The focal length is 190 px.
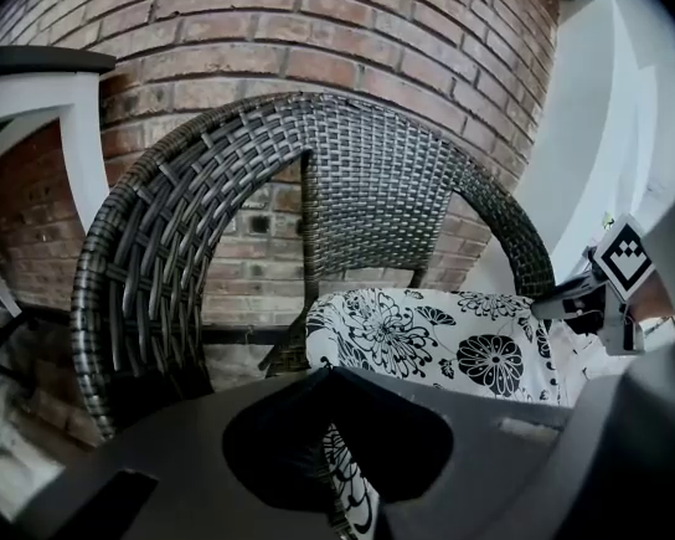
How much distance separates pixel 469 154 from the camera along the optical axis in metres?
0.274

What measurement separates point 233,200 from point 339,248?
0.555 feet

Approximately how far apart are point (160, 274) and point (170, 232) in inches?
1.00

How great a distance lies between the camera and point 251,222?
14.29 inches

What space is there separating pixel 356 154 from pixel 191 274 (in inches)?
9.40

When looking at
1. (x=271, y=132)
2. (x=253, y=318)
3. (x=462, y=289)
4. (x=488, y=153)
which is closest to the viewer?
(x=271, y=132)

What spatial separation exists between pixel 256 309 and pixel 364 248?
0.377 meters

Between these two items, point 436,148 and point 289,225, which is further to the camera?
point 289,225

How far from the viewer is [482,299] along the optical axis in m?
0.261

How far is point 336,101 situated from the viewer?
0.635 feet

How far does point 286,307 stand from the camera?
0.522m

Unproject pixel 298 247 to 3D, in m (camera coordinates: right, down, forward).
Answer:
(-0.087, -0.050, 0.411)

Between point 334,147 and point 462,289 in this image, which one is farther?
point 462,289

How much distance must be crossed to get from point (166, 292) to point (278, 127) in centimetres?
17.4

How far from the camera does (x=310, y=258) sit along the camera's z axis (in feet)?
0.848

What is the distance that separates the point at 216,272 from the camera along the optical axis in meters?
0.422

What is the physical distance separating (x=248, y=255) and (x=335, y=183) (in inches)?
10.91

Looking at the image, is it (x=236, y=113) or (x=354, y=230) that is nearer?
(x=236, y=113)

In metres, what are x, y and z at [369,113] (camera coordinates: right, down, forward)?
(0.046, -0.226, 0.223)

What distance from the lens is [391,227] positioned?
304mm

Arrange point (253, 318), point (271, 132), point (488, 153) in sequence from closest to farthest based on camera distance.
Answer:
point (271, 132) < point (488, 153) < point (253, 318)

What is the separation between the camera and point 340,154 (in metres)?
0.219

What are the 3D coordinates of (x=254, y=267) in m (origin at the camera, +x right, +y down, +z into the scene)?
(-0.197, -0.006, 0.424)
